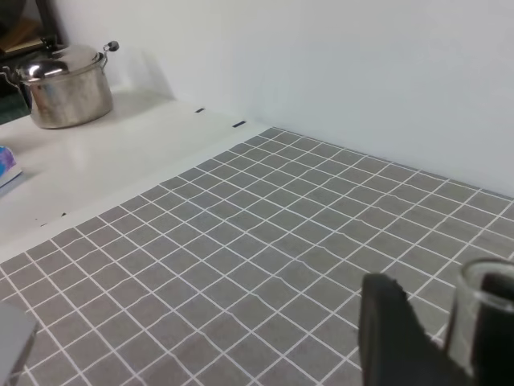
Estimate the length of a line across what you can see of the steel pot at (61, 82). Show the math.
Real size ≈ 19.3 cm
Opposite edges: (60, 47), (60, 128)
Size in pixels = 128 - 47 = 81 px
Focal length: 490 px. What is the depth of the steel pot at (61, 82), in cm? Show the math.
Distance = focal length · real size / size in pixels = 490 · 19.3 / 81 = 116.8 cm
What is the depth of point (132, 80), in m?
1.38
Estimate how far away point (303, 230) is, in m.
0.67
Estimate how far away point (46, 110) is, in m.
1.16
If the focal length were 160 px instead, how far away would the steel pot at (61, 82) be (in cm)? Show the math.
Distance = focal length · real size / size in pixels = 160 · 19.3 / 81 = 38.1 cm
